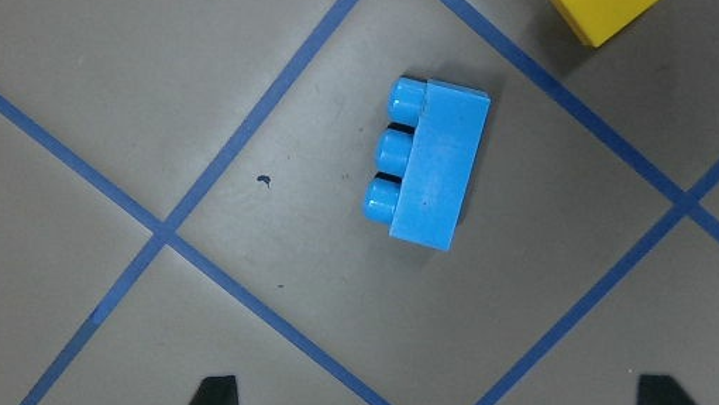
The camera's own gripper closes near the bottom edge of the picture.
vertical aim offset for the blue block at x=430, y=155, gripper frame (inches; positive means up) ... +1.1
